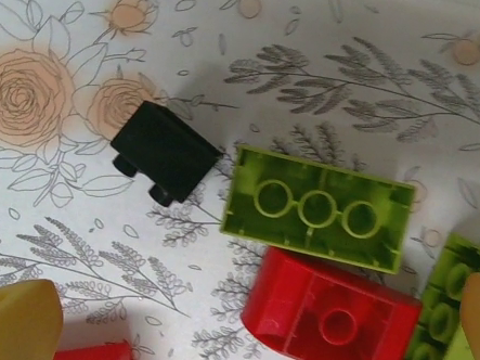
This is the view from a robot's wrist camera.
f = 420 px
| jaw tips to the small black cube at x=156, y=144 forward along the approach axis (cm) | 5.5 |
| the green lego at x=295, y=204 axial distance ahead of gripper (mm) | 59 |
